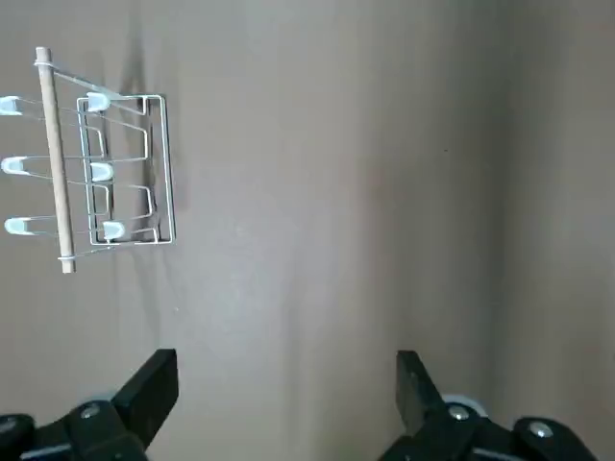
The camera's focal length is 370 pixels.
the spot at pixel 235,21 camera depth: 55.3 centimetres
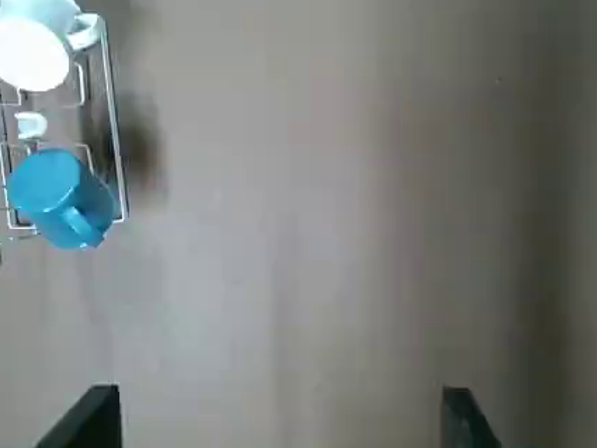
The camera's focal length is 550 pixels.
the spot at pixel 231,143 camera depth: 61.7 centimetres
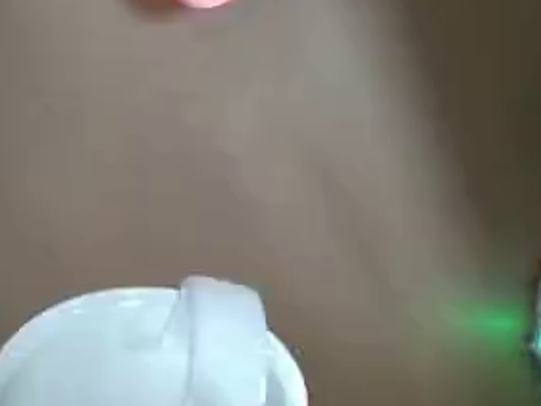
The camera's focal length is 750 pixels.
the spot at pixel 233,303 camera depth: 12.8 centimetres
